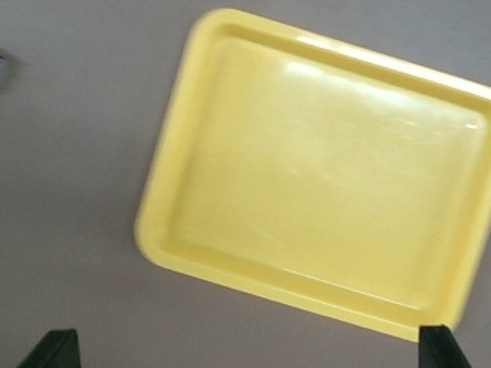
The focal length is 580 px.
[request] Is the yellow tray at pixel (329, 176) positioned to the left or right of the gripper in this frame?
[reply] Hmm, right.
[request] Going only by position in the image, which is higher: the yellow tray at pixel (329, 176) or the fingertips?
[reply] The yellow tray at pixel (329, 176) is higher in the image.
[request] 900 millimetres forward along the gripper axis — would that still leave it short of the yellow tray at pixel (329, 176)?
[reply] no
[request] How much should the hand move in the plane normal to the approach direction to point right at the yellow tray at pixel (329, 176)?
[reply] Shift 57 millimetres right and 39 millimetres down.
